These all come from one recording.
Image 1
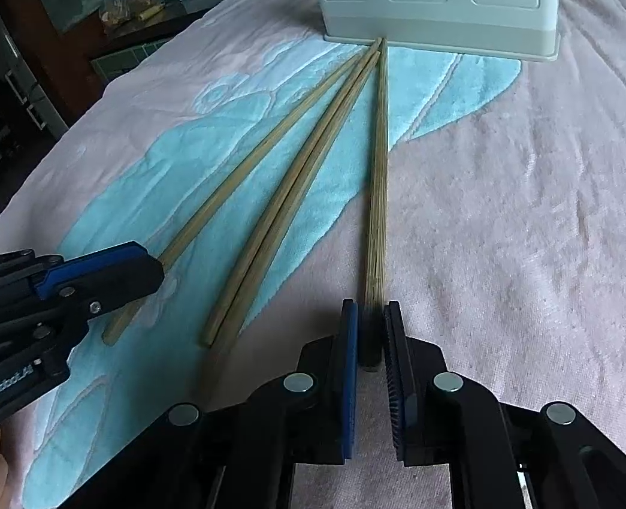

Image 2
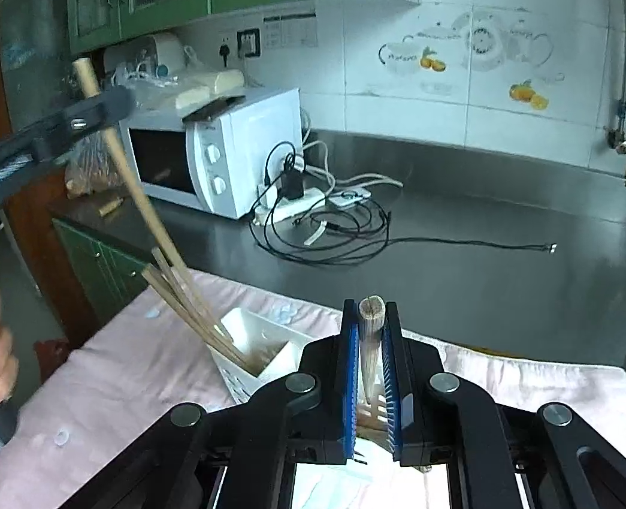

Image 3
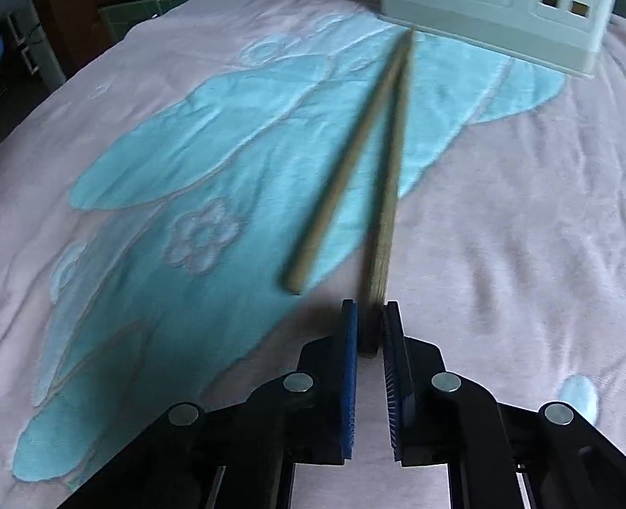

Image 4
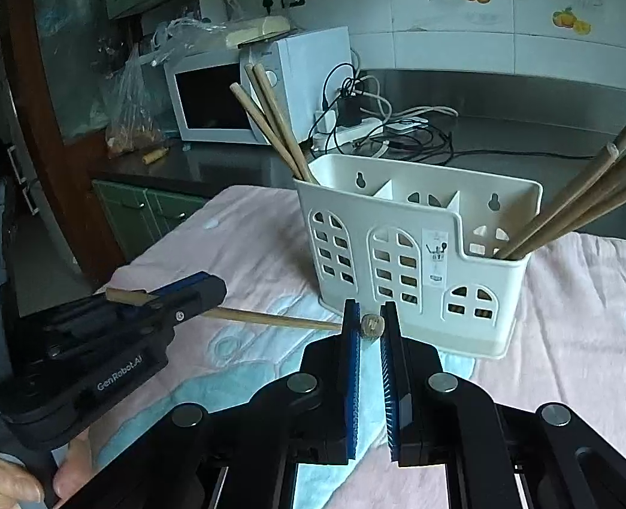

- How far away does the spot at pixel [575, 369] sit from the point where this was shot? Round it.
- roughly 25 centimetres
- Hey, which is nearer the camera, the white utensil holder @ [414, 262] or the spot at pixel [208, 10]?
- the white utensil holder @ [414, 262]
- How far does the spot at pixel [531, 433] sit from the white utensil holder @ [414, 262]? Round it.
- roughly 21 centimetres
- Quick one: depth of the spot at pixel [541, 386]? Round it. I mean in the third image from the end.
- roughly 39 centimetres
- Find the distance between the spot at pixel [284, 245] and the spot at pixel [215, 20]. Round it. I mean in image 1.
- roughly 44 centimetres
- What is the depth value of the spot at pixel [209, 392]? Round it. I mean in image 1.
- roughly 14 centimetres
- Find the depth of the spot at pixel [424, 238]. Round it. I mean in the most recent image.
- roughly 25 centimetres
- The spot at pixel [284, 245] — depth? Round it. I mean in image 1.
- roughly 16 centimetres
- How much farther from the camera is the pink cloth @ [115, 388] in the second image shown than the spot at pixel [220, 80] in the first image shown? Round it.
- 17 centimetres
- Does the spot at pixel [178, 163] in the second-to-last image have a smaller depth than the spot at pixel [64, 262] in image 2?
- yes
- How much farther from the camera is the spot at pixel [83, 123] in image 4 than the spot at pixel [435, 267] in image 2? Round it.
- 48 centimetres
